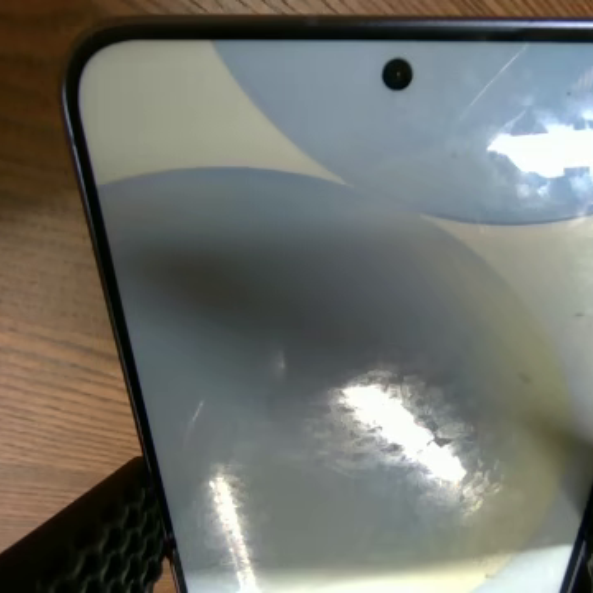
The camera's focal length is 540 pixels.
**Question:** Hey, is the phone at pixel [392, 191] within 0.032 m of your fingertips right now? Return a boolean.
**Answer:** false

